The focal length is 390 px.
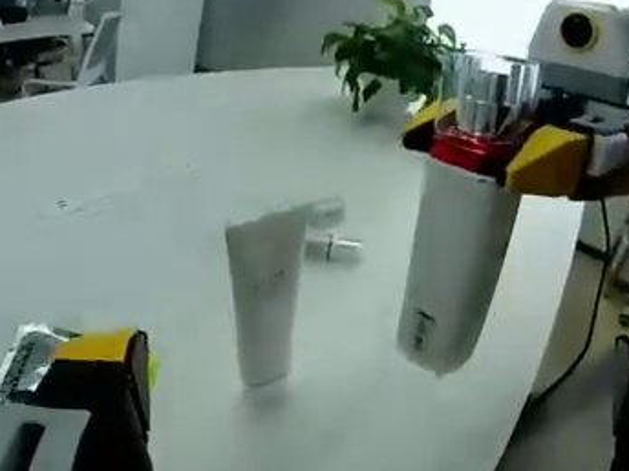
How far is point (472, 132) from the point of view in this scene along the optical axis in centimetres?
14.1

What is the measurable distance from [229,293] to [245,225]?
0.232 meters

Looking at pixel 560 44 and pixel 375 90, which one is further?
pixel 375 90

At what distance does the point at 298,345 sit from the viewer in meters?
0.378

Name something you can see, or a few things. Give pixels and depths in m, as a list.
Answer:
- tall white bottle [454, 258]: 0.162 m
- white tube [267, 294]: 0.243 m
- white table [66, 185]: 0.525 m
- potted plant [392, 53]: 0.885 m

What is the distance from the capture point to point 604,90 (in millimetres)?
171

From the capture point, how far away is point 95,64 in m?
1.614

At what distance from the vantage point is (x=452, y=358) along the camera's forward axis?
0.190 meters

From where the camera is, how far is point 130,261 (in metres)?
0.428

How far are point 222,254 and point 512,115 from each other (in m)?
0.399

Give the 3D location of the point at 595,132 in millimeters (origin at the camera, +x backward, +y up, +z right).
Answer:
(-145, 45, 134)

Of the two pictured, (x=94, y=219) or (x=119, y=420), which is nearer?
(x=119, y=420)

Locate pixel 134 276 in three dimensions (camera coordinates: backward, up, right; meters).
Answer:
(-0.411, -0.054, -0.208)

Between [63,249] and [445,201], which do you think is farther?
[63,249]

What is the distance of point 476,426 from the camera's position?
0.309 meters

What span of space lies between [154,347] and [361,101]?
85.0cm

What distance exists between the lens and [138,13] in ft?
7.521

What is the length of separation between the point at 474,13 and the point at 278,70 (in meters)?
1.502
